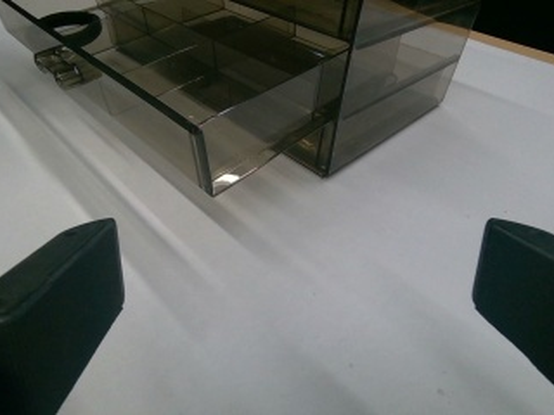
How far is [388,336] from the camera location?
140mm

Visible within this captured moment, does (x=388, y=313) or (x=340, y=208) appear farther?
(x=340, y=208)

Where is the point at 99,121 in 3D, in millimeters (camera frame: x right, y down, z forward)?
(-112, -54, 233)

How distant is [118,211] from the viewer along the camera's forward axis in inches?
6.99

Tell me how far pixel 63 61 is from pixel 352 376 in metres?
0.191

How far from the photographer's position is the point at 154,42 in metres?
0.260

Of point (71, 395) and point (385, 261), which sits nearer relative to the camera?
point (71, 395)

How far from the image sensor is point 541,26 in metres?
1.479

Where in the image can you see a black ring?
(71, 23)

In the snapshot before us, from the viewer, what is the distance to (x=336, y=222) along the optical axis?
18.2 cm

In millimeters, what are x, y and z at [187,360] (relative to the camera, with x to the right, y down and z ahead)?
(-31, 53, 128)

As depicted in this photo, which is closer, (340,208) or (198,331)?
(198,331)

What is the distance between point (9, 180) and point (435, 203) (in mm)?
220

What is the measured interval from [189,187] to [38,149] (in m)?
0.094

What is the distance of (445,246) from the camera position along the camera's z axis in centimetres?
17.5

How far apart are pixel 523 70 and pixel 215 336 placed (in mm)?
353

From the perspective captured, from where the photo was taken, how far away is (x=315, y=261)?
163mm

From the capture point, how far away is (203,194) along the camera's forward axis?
0.624 ft
